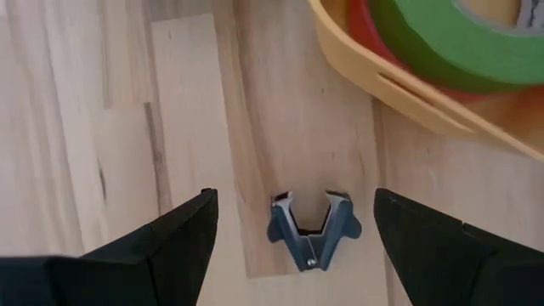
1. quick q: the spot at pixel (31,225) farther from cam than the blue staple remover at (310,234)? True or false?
True.
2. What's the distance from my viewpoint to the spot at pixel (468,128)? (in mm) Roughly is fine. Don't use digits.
One hundred eight millimetres.
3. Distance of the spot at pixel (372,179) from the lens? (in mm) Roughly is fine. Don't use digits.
One hundred seventy-seven millimetres.
